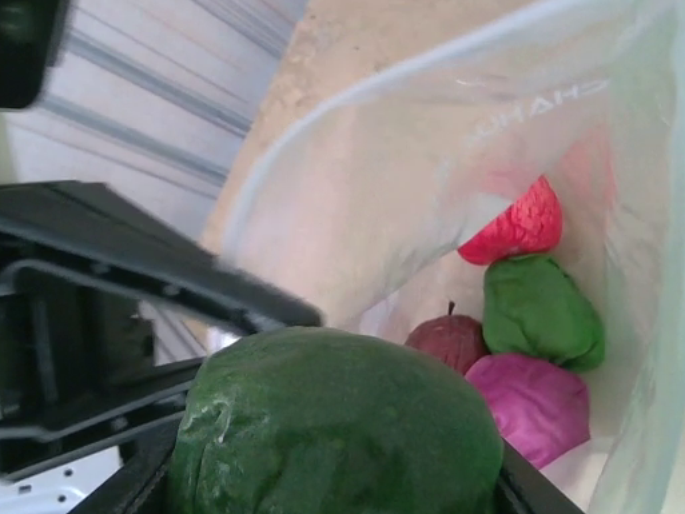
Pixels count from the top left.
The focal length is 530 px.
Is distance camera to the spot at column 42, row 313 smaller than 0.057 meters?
No

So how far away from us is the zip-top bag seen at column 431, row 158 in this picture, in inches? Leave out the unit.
18.4

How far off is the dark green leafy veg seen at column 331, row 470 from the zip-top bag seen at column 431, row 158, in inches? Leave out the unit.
16.3

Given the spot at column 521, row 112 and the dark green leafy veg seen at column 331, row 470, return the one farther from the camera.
spot at column 521, row 112

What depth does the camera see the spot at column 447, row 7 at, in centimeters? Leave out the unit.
49.2

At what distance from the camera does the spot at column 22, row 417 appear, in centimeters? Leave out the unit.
12.5

